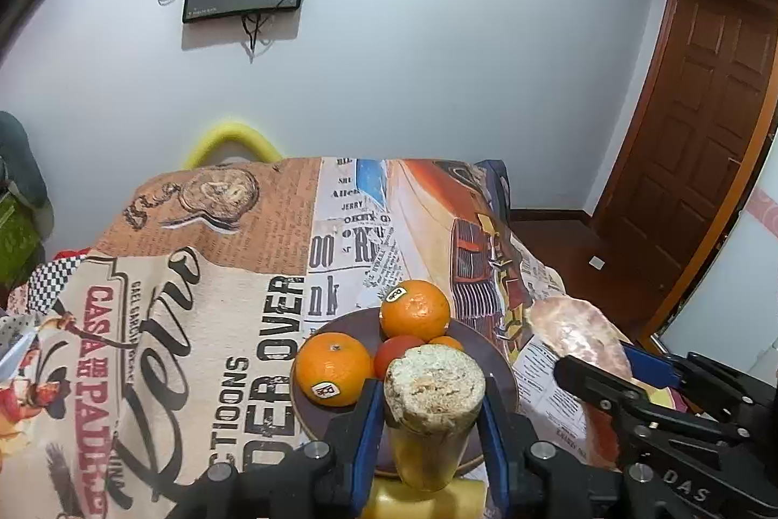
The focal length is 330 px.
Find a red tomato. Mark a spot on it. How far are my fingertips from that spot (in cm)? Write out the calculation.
Where the fingertips would meet: pixel (431, 389), depth ≈ 13.1 cm
Red tomato: pixel (384, 350), depth ≈ 26.4 cm
Forward = object depth − fingertip depth = 26.4 − 13.1 = 13.3 cm
Right of the fingertips ≈ -3.8 cm
Down from the fingertips ≈ 0.4 cm
Straight-line distance = √(forward² + right² + down²) = √(13.3² + (-3.8)² + 0.4²) = 13.8 cm
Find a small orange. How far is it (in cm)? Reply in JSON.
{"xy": [333, 367], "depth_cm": 23.4}
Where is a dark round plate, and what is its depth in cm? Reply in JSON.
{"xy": [360, 323], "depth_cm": 32.7}
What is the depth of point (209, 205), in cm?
36.3
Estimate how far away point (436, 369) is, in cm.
11.6
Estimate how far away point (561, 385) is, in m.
0.156
